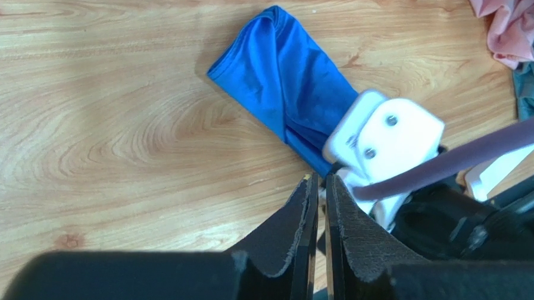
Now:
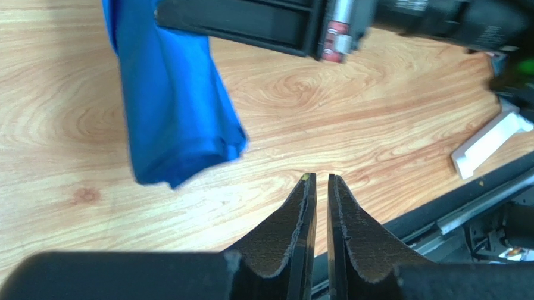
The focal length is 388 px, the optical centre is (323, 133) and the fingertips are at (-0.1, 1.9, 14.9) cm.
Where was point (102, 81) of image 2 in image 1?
[86, 115]
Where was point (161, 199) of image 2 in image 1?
[152, 241]
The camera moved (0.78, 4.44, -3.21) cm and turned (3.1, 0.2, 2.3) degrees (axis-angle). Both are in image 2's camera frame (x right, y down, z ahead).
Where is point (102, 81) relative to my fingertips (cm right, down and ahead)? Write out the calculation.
In image 1: (86, 115)
Lens distortion: small
With the camera's turn undone = (86, 115) rotated by (-3.1, -0.2, -2.3) degrees = (84, 146)
Disparity in y = 146 − 81 = 65 px
Pixels from centre = 146 − 133 = 13 px
Depth = (focal length × move down − pixels from centre × move ahead) ÷ disparity = (388 × 4.44 − 13 × (-3.21)) ÷ 65 = (1722.72 − (-41.73)) ÷ 65 = 1764.45 ÷ 65 = 27.1 cm
Right of the camera ≈ -15.7 cm
Down from the camera ≈ -3.6 cm
Offset = (right, down, depth) − fingertips = (-15.7, -3.6, 27.1) − (-0.1, 1.9, 14.9) = (-15.6, -5.5, 12.2) cm
Between the fingers? no
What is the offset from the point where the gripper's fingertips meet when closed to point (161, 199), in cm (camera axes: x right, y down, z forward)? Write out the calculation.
In image 1: (152, 241)
Lens distortion: small
With the camera's turn undone = (152, 241) rotated by (-3.1, -0.2, -2.3) degrees = (152, 271)
Disparity in y = 271 − 199 = 72 px
Pixels from centre = 271 − 133 = 138 px
Depth = (focal length × move down − pixels from centre × move ahead) ÷ disparity = (388 × 4.44 − 138 × (-3.21)) ÷ 72 = (1722.72 − (-442.98)) ÷ 72 = 2165.7 ÷ 72 = 30.1 cm
Right of the camera ≈ -12.7 cm
Down from the camera ≈ 5.2 cm
Offset = (right, down, depth) − fingertips = (-12.7, 5.2, 30.1) − (-0.1, 1.9, 14.9) = (-12.6, 3.3, 15.2) cm
Between the fingers? no
